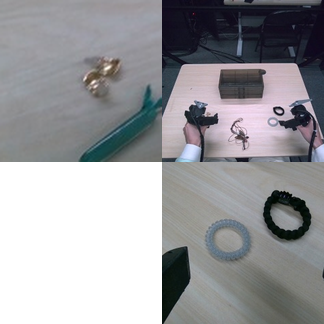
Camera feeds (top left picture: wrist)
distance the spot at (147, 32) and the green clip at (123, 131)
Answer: ~6.1 centimeters
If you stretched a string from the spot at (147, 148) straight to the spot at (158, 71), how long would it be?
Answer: ~4.2 centimeters
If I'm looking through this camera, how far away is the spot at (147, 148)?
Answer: ~17.1 centimeters
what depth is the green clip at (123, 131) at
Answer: ~16.7 centimeters
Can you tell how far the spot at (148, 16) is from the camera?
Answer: ~19.5 centimeters
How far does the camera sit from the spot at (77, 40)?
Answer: ~19.8 centimeters
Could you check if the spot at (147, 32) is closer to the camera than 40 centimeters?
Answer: Yes
